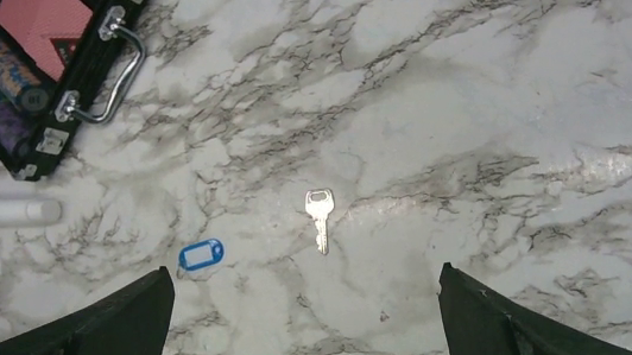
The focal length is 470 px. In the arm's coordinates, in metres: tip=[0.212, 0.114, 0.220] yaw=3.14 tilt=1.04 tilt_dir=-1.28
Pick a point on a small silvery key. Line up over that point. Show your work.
Small silvery key: pixel (318, 201)
Where the gripper would land: (445, 272)
Offset right in the image ~ -0.098 m
Offset up in the image ~ 0.058 m
Image right, in the arm's axes = (cos(yaw), sin(yaw)) = (cos(3.14), sin(3.14)) = (-1.000, 0.002)
Image up, in the arm's axes = (-sin(yaw), cos(yaw)) = (-0.002, -1.000)
Move = offset right * image right + offset up * image up = -0.098 * (-1.000, 0.002) + 0.058 * (-0.002, -1.000) = (0.098, -0.058) m
Goal = tip + move = (0.212, 0.114) + (0.098, -0.058) = (0.310, 0.056) m
Distance to move = sqrt(0.098**2 + (-0.058)**2) = 0.114 m
Already lined up (within 0.02 m)? 0.114 >= 0.02, so no
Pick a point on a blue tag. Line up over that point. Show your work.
Blue tag: pixel (206, 253)
Where the gripper would land: (445, 272)
Offset right in the image ~ -0.213 m
Offset up in the image ~ 0.019 m
Image right, in the arm's axes = (cos(yaw), sin(yaw)) = (cos(3.14), sin(3.14)) = (-1.000, 0.002)
Image up, in the arm's axes = (-sin(yaw), cos(yaw)) = (-0.002, -1.000)
Move = offset right * image right + offset up * image up = -0.213 * (-1.000, 0.002) + 0.019 * (-0.002, -1.000) = (0.213, -0.019) m
Goal = tip + move = (0.212, 0.114) + (0.213, -0.019) = (0.425, 0.095) m
Distance to move = sqrt(0.213**2 + (-0.019)**2) = 0.214 m
Already lined up (within 0.02 m)? 0.214 >= 0.02, so no
